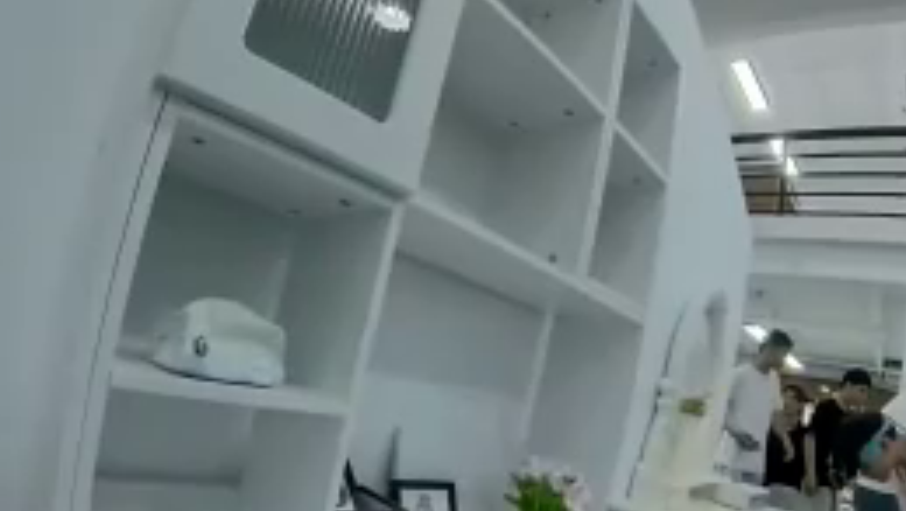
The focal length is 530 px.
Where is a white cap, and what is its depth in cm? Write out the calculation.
Pixel: (222, 344)
Edges: (216, 381), (227, 298)
Span in the image = sqrt((227 - 216)^2 + (381 - 298)^2) = 84 px
Actual span: about 8.4 cm
Depth = focal length * actual span / span in the image = 530 * 8.4 / 84 = 53.0 cm
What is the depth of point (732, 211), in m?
2.12
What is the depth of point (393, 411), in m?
0.94
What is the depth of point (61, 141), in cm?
54.5
